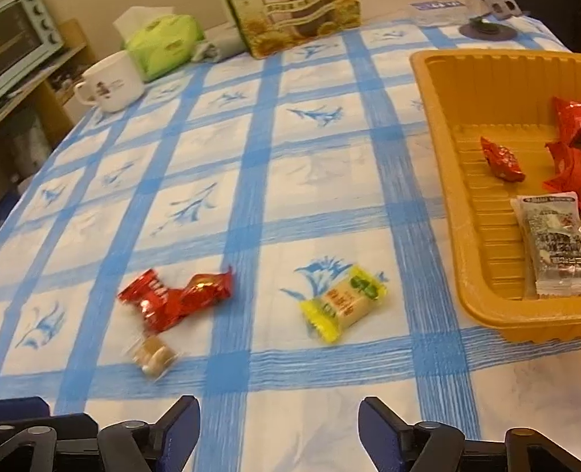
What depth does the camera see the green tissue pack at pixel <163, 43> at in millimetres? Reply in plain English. It's roughly 689 millimetres from the lens.
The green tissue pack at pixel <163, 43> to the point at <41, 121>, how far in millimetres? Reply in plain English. Roughly 741 millimetres.
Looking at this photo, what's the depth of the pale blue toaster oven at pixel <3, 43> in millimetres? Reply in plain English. Approximately 1037 millimetres.
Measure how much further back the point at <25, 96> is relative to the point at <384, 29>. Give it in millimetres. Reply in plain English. About 436 millimetres.
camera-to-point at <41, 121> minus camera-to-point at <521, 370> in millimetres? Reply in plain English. 981 millimetres farther.
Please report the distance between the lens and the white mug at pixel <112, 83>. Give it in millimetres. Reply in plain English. 610 millimetres or so.
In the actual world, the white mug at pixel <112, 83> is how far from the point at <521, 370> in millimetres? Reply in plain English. ~660 millimetres
